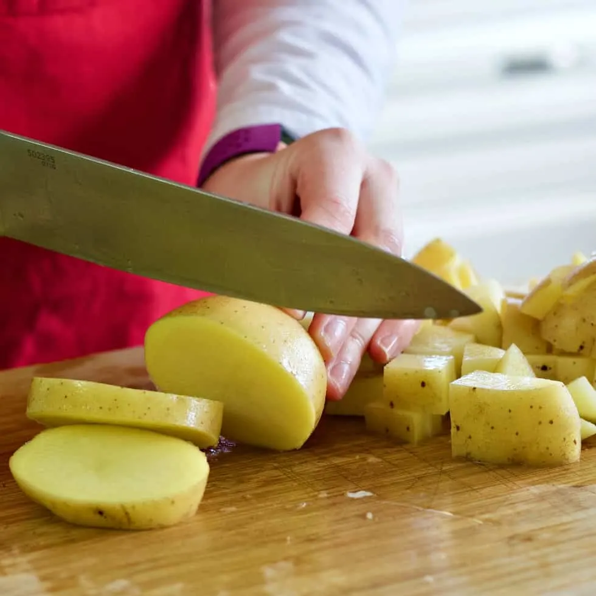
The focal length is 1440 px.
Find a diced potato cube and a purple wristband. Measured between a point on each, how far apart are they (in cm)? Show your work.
Diced potato cube: at (514, 419), depth ≈ 48.7 cm
Purple wristband: at (240, 146), depth ≈ 60.5 cm
Offset in the image plane ≈ 14.3 cm
Depth offset = 60.5 − 48.7 = 11.8 cm
Total distance = √(offset in the image plane² + depth offset²) = √(14.3² + 11.8²) = 18.5 cm
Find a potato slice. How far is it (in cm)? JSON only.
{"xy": [112, 475], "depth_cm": 45.8}
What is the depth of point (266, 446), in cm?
50.9
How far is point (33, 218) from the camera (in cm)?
51.0
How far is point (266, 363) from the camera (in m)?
0.48
